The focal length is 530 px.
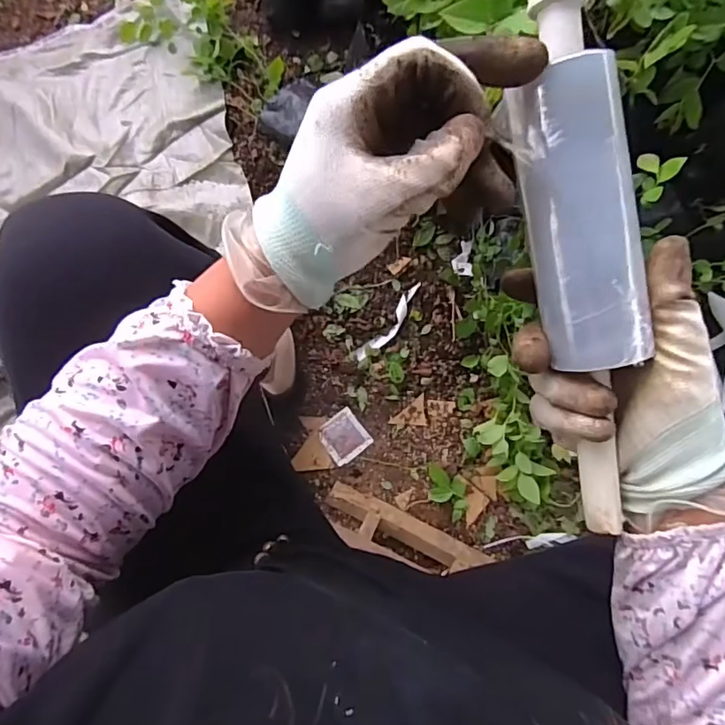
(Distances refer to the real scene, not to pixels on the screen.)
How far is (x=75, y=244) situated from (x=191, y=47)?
670 millimetres

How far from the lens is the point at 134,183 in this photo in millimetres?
801

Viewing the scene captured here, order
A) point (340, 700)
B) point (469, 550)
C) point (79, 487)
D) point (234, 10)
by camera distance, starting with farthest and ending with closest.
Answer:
point (234, 10)
point (469, 550)
point (79, 487)
point (340, 700)

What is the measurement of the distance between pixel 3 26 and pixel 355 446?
95.0cm

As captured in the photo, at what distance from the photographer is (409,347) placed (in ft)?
2.742

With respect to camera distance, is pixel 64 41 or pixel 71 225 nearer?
pixel 71 225

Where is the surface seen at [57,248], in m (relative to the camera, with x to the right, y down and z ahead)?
(-0.192, -0.072, 0.335)

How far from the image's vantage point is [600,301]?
0.272 metres

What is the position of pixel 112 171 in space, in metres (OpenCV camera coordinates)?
(-0.372, -0.285, 0.794)

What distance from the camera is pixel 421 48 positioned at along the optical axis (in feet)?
0.744

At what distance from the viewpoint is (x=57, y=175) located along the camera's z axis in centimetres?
79.1

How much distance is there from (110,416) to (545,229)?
9.59 inches

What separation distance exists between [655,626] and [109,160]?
86.3 cm

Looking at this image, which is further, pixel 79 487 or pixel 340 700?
pixel 79 487

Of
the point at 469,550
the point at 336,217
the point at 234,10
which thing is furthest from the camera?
the point at 234,10

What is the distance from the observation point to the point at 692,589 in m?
0.285

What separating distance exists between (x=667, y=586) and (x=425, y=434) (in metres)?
0.526

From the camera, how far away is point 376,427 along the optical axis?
0.831 m

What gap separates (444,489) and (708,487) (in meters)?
0.535

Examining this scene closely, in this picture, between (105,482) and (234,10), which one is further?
(234,10)

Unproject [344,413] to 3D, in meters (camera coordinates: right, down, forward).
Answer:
(-0.028, 0.079, 0.832)

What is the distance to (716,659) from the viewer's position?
11.28 inches

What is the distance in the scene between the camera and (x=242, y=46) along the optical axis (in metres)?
0.814
